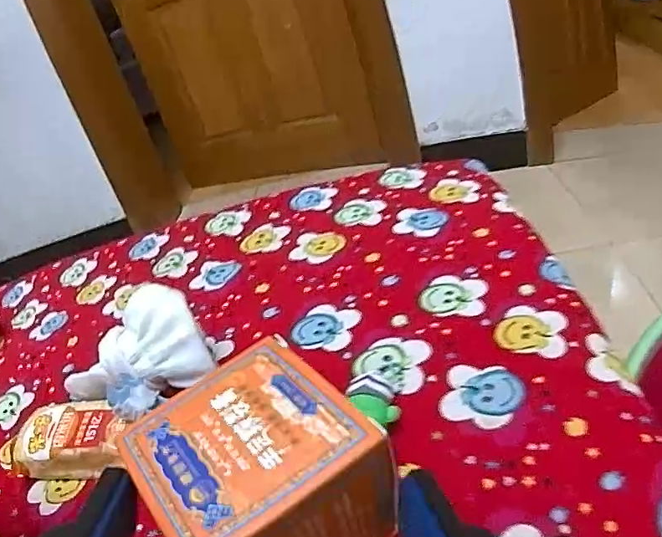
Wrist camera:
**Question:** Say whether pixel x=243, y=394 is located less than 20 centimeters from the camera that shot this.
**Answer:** Yep.

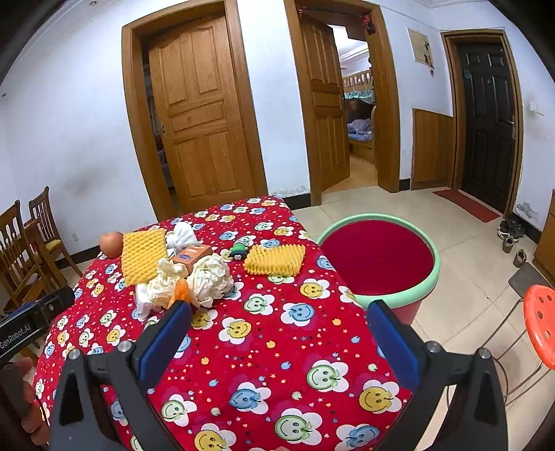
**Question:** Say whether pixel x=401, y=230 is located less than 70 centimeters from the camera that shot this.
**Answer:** Yep.

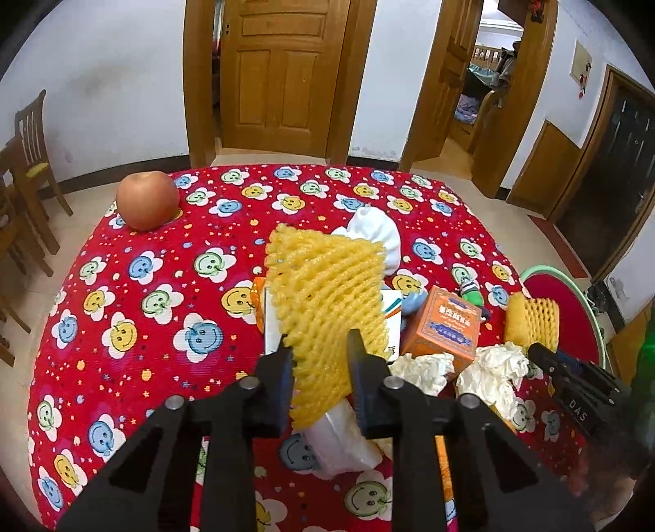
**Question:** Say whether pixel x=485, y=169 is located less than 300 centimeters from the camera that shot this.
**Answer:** Yep.

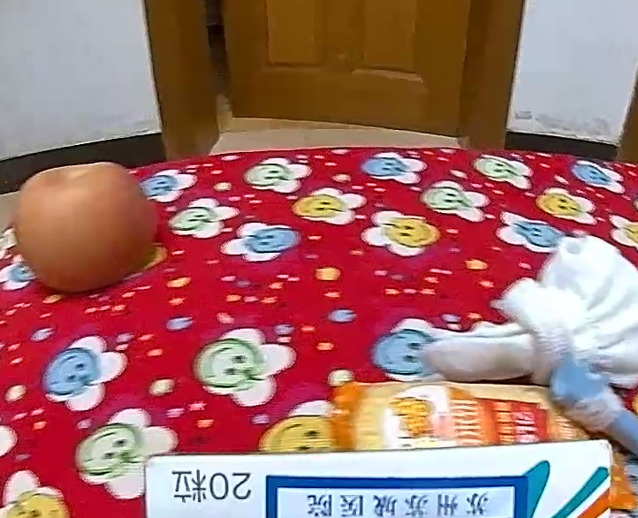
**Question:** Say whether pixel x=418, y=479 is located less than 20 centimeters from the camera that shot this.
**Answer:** Yep.

